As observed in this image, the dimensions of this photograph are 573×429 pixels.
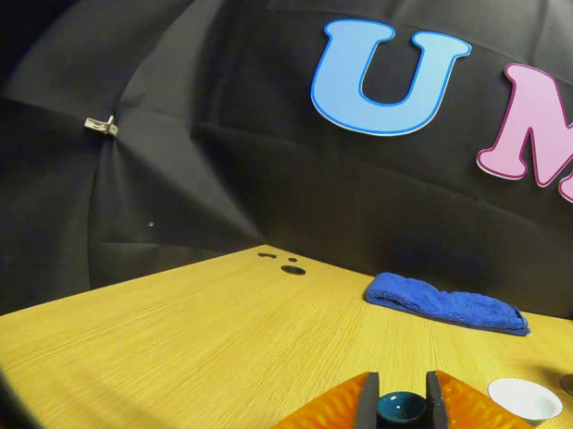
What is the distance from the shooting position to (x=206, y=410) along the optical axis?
18.2cm

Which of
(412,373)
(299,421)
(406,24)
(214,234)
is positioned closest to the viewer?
(299,421)

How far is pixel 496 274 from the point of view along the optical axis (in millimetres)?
577

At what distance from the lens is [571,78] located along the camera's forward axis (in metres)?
0.408

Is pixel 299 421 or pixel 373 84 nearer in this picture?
pixel 299 421

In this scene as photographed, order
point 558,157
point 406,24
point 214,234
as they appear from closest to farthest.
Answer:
1. point 558,157
2. point 406,24
3. point 214,234

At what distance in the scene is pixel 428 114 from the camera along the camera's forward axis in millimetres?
572

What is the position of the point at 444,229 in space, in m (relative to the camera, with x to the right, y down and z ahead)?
(0.357, 0.037, 0.613)

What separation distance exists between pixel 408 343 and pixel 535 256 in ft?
1.514

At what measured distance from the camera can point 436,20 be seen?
20.57 inches

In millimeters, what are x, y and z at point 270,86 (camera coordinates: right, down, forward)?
(-68, -346, 673)

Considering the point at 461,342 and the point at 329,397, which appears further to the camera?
the point at 461,342

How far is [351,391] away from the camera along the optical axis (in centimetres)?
10.8

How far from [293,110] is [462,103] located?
0.384m

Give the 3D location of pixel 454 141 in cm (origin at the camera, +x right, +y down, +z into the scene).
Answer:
(35.1, -19.2, 56.7)

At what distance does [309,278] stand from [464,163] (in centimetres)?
44.5

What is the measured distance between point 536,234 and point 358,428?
2.331 feet

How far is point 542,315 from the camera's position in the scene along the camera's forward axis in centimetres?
53.7

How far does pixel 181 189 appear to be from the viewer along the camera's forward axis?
2.338 feet

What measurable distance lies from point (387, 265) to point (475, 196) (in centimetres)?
28.6

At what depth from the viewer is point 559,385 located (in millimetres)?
208

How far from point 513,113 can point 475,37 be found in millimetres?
246

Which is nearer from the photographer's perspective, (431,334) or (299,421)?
(299,421)
